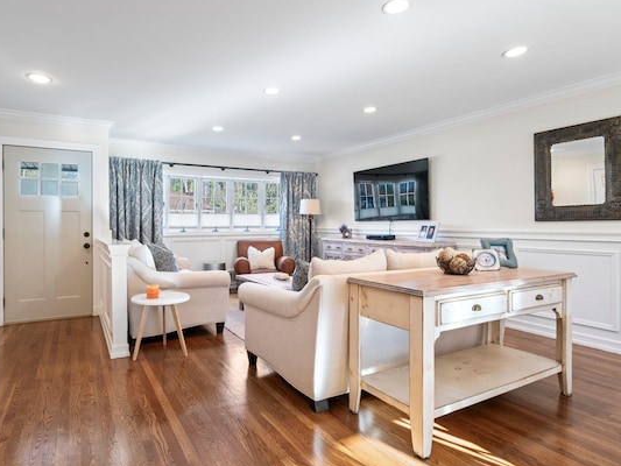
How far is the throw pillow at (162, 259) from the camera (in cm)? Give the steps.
Edges: (146, 245), (178, 270)
Real size ~ 41.3 cm
Size in the image = sqrt((178 - 146)**2 + (270 - 245)**2) = 41 px
Focal length ~ 380 px
Depth = focal length * real size / size in the image = 380 * 41.3 / 41 = 382.8 cm
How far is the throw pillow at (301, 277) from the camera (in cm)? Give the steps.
Edges: (301, 259), (298, 291)
Real size ~ 22.0 cm
Size in the image = sqrt((301 - 298)**2 + (291 - 259)**2) = 32 px
Depth = focal length * real size / size in the image = 380 * 22.0 / 32 = 261.2 cm
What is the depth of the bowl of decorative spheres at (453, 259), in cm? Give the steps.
Edges: (436, 261), (474, 261)
Real size ~ 23.2 cm
Size in the image = 474 - 436 = 38 px
Depth = focal length * real size / size in the image = 380 * 23.2 / 38 = 232.0 cm
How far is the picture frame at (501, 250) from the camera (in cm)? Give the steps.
Edges: (480, 239), (517, 266)
Real size ~ 45.0 cm
Size in the image = sqrt((517 - 480)**2 + (266 - 239)**2) = 46 px
Depth = focal length * real size / size in the image = 380 * 45.0 / 46 = 371.7 cm
